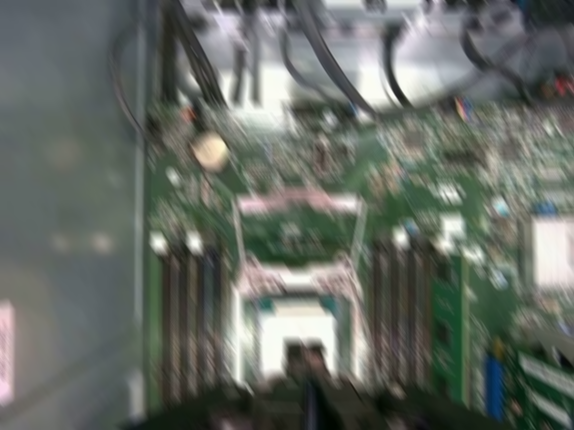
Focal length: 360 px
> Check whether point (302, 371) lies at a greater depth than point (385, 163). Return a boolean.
False
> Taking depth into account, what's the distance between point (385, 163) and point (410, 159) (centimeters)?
Looks like 1.6 cm.
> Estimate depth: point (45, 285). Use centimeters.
Maybe 12.7 cm.
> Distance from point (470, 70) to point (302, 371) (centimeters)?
Just about 21.5 cm.
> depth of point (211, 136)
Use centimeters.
Approximately 21.1 cm.
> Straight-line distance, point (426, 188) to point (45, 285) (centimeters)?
About 19.7 cm, straight-line.
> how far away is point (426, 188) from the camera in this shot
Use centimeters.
About 21.4 cm.
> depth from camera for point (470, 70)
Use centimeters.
It's about 23.0 cm away.
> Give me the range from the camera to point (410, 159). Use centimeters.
I'd say 21.5 cm.
